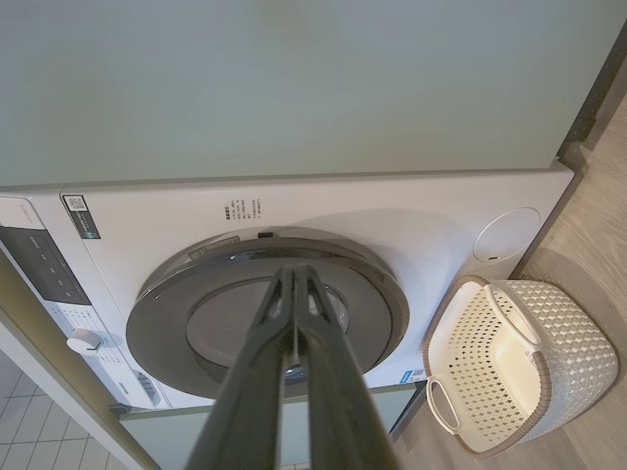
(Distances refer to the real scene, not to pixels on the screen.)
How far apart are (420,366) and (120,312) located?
2.113 ft

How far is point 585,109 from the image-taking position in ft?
1.324

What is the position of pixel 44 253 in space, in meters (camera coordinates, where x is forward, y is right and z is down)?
(0.387, -0.347, 0.024)

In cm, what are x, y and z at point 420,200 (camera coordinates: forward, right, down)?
(43.1, 14.2, -4.6)

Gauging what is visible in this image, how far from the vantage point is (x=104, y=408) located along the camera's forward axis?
741 millimetres

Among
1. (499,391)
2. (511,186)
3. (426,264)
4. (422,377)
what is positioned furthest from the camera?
(422,377)

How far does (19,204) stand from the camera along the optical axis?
33.6cm

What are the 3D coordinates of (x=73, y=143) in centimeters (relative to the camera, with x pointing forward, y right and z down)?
(30.4, -24.2, -9.3)

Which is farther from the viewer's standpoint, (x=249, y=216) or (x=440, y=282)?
(x=440, y=282)

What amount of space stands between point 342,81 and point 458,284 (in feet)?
1.298

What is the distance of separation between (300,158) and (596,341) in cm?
45.4

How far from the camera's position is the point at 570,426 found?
498mm

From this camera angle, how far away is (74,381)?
0.651 m

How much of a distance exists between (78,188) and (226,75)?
0.688ft

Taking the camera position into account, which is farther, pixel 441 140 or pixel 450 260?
pixel 450 260

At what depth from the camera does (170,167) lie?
339 mm

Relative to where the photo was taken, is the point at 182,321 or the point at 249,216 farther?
the point at 182,321

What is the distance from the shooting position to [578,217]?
1.575ft

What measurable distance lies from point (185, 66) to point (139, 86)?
48 mm

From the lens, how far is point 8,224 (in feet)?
1.166

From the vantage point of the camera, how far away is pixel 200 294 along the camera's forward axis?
0.456 m

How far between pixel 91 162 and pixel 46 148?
42 millimetres

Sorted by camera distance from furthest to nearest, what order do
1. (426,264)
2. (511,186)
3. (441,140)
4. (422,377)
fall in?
(422,377) → (426,264) → (511,186) → (441,140)
